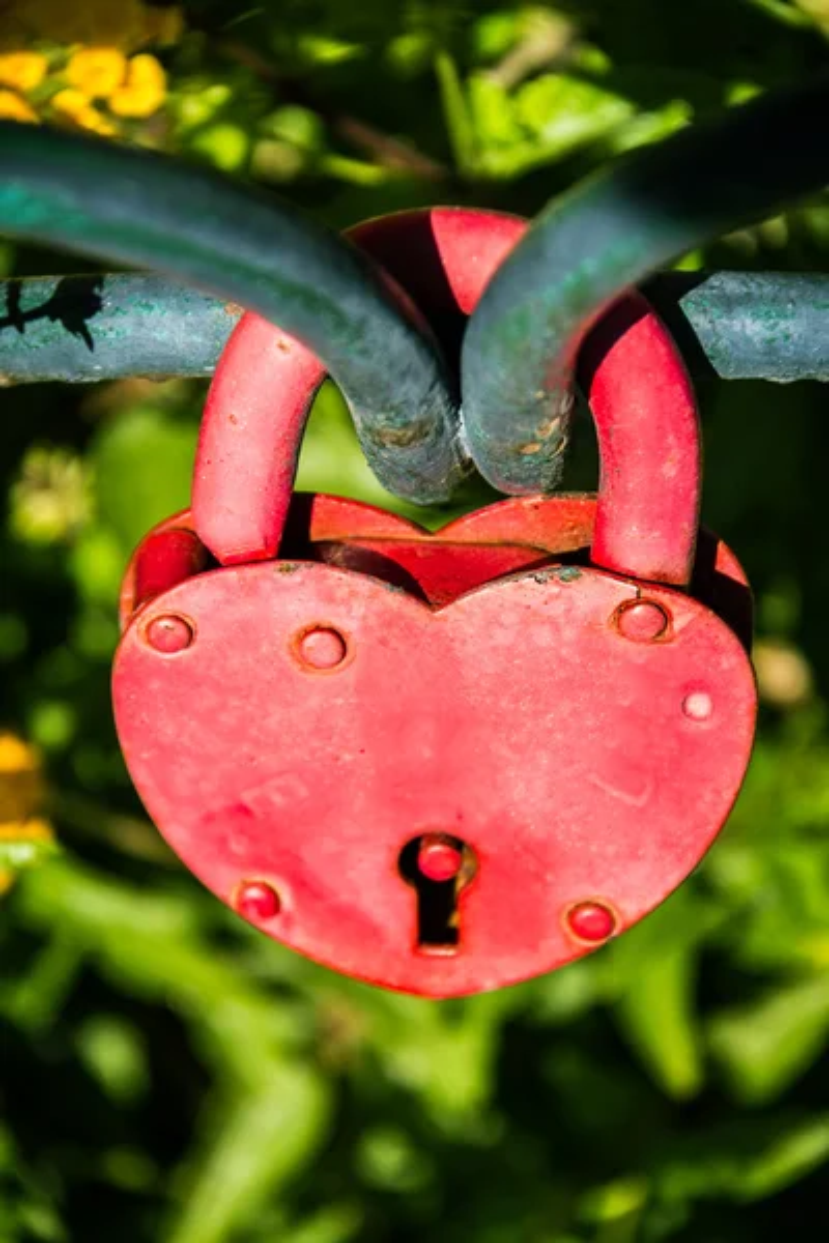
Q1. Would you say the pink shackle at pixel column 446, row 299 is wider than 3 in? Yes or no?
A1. No

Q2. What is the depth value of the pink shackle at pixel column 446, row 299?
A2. About 27 cm.

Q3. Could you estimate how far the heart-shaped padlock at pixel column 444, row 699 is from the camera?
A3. Maybe 29 cm.

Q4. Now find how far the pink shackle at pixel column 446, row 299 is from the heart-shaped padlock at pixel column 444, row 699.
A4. Roughly 5 cm in a straight line.

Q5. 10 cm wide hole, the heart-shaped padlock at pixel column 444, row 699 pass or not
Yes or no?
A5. Yes

